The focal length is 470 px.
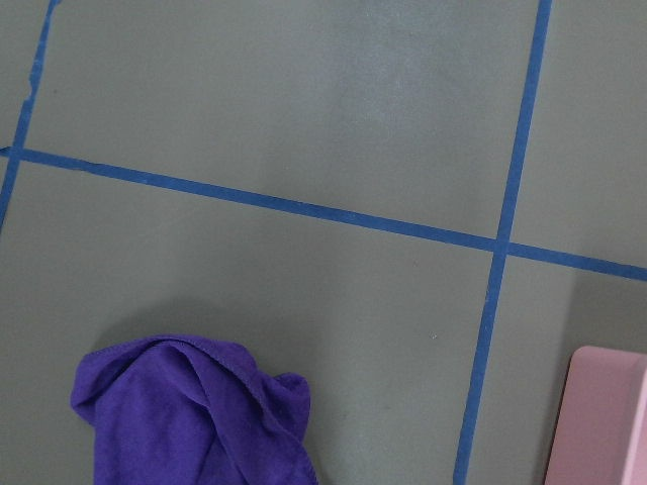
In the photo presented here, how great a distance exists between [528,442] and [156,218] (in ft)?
1.107

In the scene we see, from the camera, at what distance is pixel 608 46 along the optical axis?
372 millimetres

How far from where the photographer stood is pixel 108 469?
34.5 centimetres

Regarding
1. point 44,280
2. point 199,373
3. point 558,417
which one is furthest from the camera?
point 44,280

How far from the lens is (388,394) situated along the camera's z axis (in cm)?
36.1

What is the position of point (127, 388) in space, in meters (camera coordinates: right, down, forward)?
(-0.142, 0.107, 0.337)

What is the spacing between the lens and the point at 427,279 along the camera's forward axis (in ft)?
1.197

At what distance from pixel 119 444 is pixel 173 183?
0.202 meters

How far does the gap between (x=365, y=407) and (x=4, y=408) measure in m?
0.290

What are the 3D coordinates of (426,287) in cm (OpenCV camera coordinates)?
(7.9, 3.6, 36.4)

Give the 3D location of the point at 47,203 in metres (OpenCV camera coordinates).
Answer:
(-0.227, -0.031, 0.382)

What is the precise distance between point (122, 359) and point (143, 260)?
0.080m

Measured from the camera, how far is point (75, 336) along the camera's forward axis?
376mm

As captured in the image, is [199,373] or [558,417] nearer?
[199,373]

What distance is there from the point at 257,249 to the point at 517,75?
0.819ft

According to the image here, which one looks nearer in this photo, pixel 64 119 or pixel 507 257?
pixel 507 257

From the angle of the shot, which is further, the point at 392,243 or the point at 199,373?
the point at 392,243

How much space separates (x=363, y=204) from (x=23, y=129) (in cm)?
28.9

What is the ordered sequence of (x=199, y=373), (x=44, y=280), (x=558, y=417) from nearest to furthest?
(x=199, y=373), (x=558, y=417), (x=44, y=280)

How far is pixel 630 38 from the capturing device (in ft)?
1.218

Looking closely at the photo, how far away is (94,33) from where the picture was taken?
39.1cm

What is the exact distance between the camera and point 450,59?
1.234 feet

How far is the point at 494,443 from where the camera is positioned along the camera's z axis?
0.355m
